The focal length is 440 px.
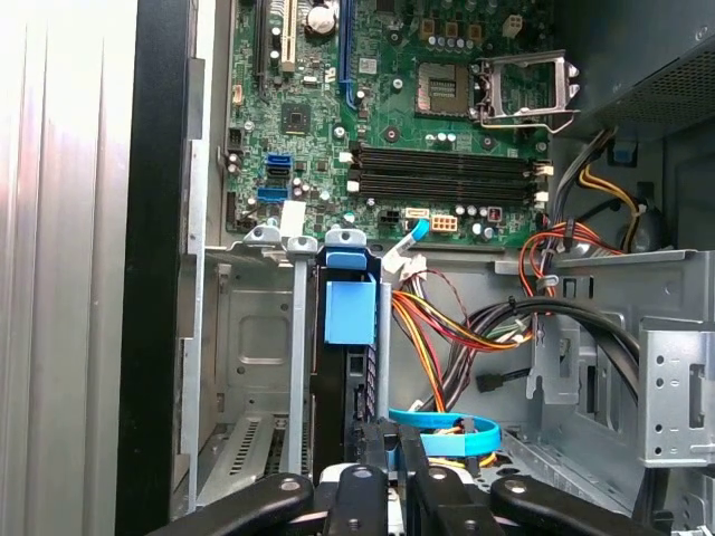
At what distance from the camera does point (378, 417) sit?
190mm

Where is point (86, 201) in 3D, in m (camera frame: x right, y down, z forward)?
(-0.200, -0.054, 0.323)

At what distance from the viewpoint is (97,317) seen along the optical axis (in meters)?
0.323

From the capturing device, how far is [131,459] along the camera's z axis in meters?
0.157

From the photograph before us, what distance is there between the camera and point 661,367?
19.2 cm

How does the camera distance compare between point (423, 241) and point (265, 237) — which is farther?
point (423, 241)

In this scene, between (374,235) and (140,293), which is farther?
(374,235)

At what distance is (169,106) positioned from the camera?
0.162 meters

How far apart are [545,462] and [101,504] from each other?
12.37 inches

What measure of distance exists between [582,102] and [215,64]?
0.253m

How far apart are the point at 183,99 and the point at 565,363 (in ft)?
0.901

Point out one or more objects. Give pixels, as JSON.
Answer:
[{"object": "thin blue cable", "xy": [478, 442]}]

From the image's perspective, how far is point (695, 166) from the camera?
33.3 cm

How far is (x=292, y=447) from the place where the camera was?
7.19 inches

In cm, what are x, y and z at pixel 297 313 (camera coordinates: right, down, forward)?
(-2.5, 1.6, 18.5)

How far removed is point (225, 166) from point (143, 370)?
19.2 centimetres

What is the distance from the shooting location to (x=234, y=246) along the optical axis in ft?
0.592

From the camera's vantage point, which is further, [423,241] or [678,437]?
[423,241]
